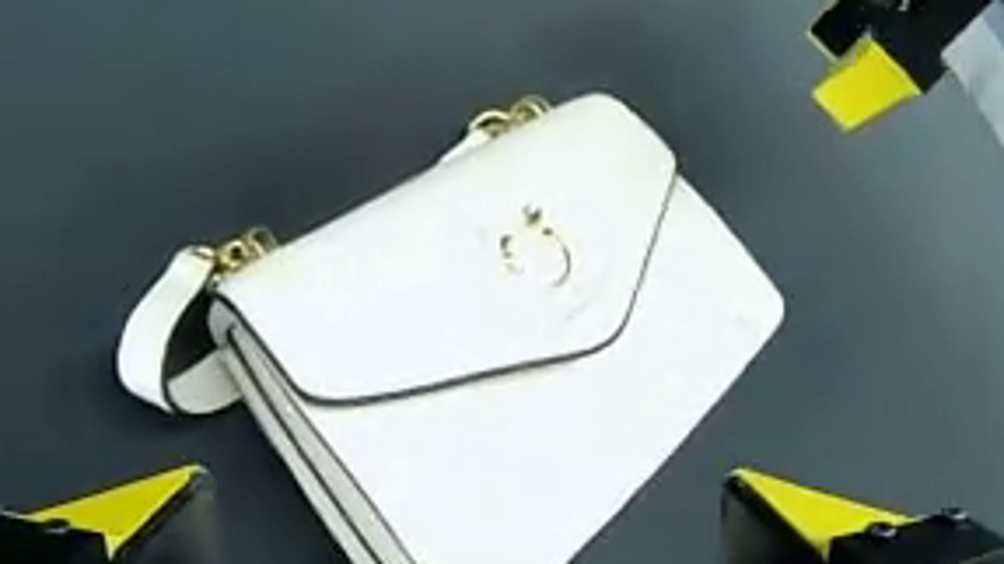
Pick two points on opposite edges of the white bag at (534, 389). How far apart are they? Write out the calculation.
True size ≈ 13.9 cm
Opposite edges: (343, 217), (640, 484)
Size in pixels = sqrt((640 - 343)^2 + (484 - 217)^2) = 399 px
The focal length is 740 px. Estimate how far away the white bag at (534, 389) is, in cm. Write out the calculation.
Depth = focal length * true size / size in pixels = 740 * 13.9 / 399 = 25.8 cm
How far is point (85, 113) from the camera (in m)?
0.284
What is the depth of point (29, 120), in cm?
27.3
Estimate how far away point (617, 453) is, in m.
0.244
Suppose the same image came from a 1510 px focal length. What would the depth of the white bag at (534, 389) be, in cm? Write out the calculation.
Depth = focal length * true size / size in pixels = 1510 * 13.9 / 399 = 52.6 cm
